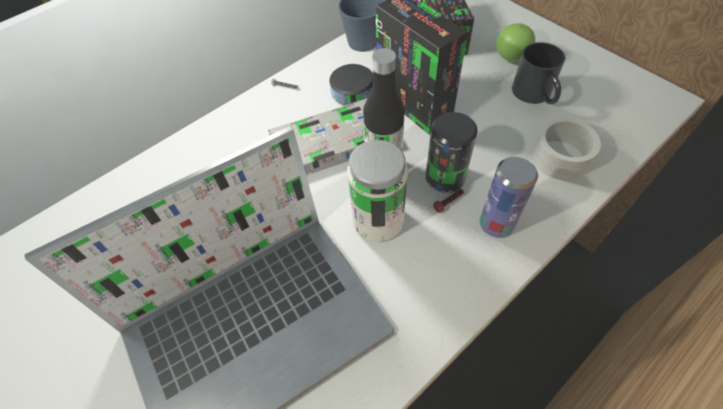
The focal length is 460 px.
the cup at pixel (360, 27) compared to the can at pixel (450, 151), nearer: The can.
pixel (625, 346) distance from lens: 0.916 m.
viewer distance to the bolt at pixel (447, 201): 0.714 m.
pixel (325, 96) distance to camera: 0.873 m.
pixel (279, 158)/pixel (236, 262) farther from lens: Pixel (236, 262).
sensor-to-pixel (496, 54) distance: 0.919 m.
